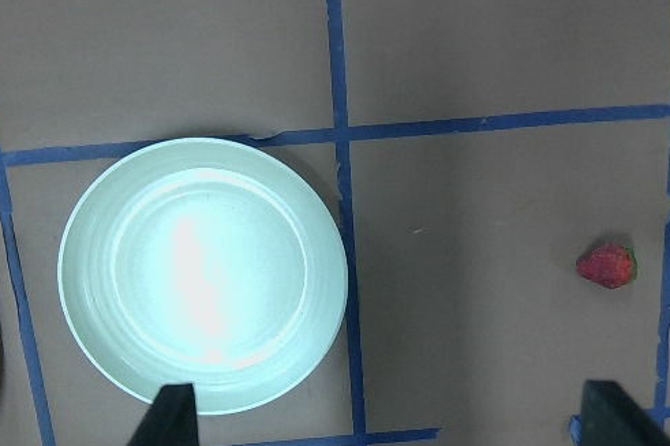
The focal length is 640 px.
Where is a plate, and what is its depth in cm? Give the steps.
Pixel: (201, 259)
Endpoints: (61, 241), (343, 308)
Apparent size = sqrt((343 - 61)**2 + (308 - 241)**2) = 290 px
True size ~ 19.7 cm
Distance from the camera = focal length * true size / apparent size = 640 * 19.7 / 290 = 43.5 cm
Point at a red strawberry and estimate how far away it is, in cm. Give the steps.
Pixel: (607, 266)
Endpoints: (585, 278), (633, 254)
Apparent size = sqrt((633 - 585)**2 + (278 - 254)**2) = 54 px
True size ~ 3.6 cm
Distance from the camera = focal length * true size / apparent size = 640 * 3.6 / 54 = 42.7 cm
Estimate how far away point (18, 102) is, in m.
0.428
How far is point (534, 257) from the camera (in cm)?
47.1
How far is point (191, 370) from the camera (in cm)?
46.9
